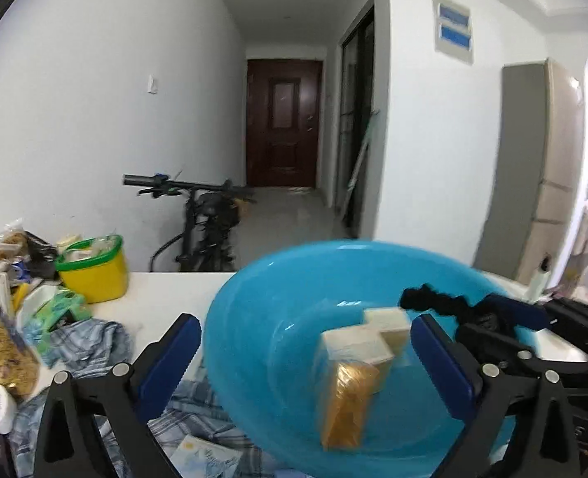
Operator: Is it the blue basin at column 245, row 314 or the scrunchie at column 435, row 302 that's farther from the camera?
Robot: the blue basin
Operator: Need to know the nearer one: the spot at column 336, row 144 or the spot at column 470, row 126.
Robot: the spot at column 470, row 126
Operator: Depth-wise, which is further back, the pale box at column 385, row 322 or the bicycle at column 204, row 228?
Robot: the bicycle
